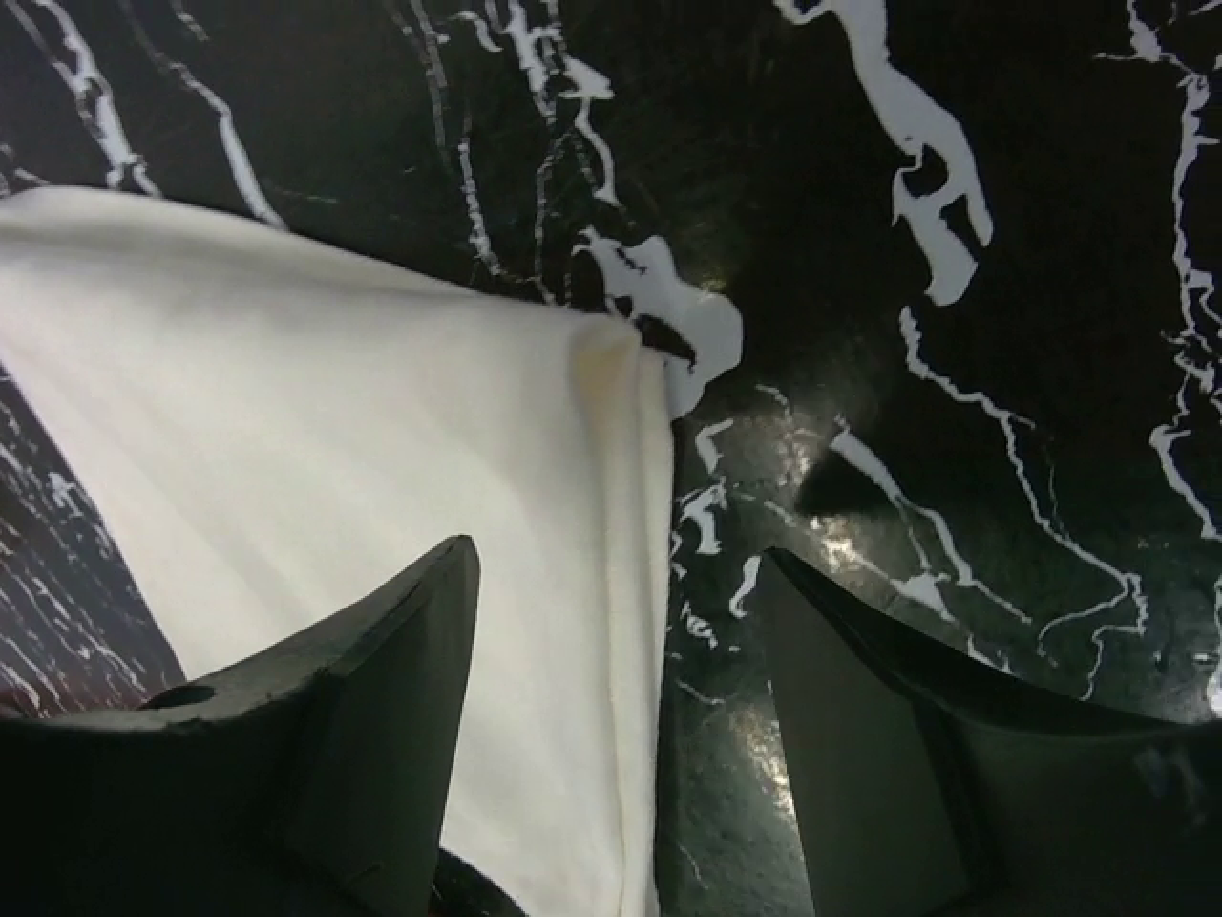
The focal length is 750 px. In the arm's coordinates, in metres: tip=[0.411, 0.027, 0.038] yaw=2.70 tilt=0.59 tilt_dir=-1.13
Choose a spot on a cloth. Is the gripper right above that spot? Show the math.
Cloth: at (281, 411)
Where the gripper would land: (666, 499)
Offset right in the picture ≈ -0.109 m
Offset up in the picture ≈ 0.006 m
Picture right, in the arm's axes = (cos(yaw), sin(yaw)) = (cos(2.70), sin(2.70)) = (-0.904, 0.427)
Picture up, in the arm's axes = (-sin(yaw), cos(yaw)) = (-0.427, -0.904)
Move = offset right × picture right + offset up × picture up = -0.109 × (-0.904, 0.427) + 0.006 × (-0.427, -0.904) = (0.096, -0.052) m
Target = tip + move = (0.411, 0.027) + (0.096, -0.052) = (0.507, -0.025) m
Distance to move = √(0.096² + (-0.052)²) = 0.109 m
Lined up (within 0.02 m)? 0.109 ≥ 0.02, so no
